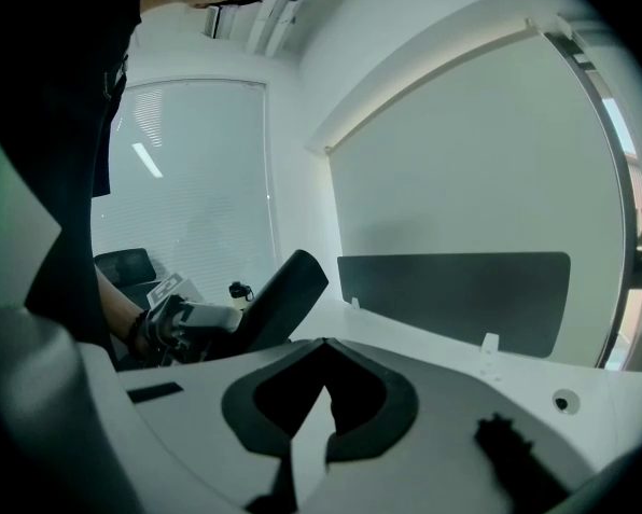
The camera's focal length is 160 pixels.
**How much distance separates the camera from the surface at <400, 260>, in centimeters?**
48.1

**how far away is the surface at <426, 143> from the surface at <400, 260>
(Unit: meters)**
0.434

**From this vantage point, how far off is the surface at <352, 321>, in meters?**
0.626

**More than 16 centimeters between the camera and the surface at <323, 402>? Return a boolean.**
True

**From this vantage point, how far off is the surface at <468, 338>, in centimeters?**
31.5

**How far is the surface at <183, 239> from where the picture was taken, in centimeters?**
69.1

